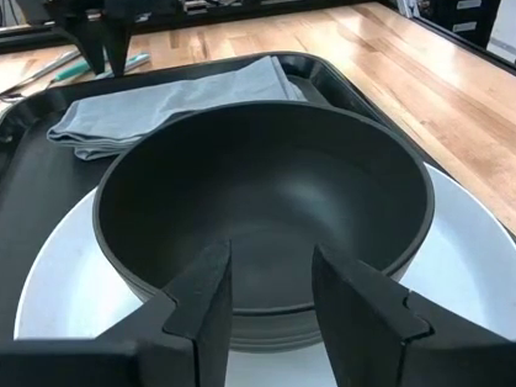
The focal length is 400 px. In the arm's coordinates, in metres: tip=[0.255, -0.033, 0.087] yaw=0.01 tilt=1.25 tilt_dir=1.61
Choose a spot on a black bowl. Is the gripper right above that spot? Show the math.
Black bowl: pixel (264, 215)
Spot straight below the gripper: below the image
Gap right in the image ≈ -0.001 m
Gap up in the image ≈ 0.110 m
Image right, in the arm's axes = (cos(yaw), sin(yaw)) = (cos(0.01), sin(0.01)) = (1.000, 0.010)
Image up, in the arm's axes = (-sin(yaw), cos(yaw)) = (-0.010, 1.000)
Move = gap right × image right + gap up × image up = -0.001 × (1.000, 0.010) + 0.110 × (-0.010, 1.000) = (-0.002, 0.110) m
Target = tip + move = (0.255, -0.033) + (-0.002, 0.110) = (0.253, 0.077) m
Distance to move = √((-0.002)² + 0.110²) = 0.110 m
Lined up (within 0.02 m)? 0.110 ≥ 0.02, so no
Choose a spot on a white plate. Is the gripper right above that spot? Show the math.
White plate: pixel (479, 258)
Spot straight below the gripper: below the image
Gap right in the image ≈ 0.112 m
Gap up in the image ≈ 0.068 m
Image right, in the arm's axes = (cos(yaw), sin(yaw)) = (cos(0.01), sin(0.01)) = (1.000, 0.010)
Image up, in the arm's axes = (-sin(yaw), cos(yaw)) = (-0.010, 1.000)
Move = gap right × image right + gap up × image up = 0.112 × (1.000, 0.010) + 0.068 × (-0.010, 1.000) = (0.111, 0.069) m
Target = tip + move = (0.255, -0.033) + (0.111, 0.069) = (0.366, 0.036) m
Distance to move = √(0.111² + 0.069²) = 0.131 m
Lined up (within 0.02 m)? 0.131 ≥ 0.02, so no
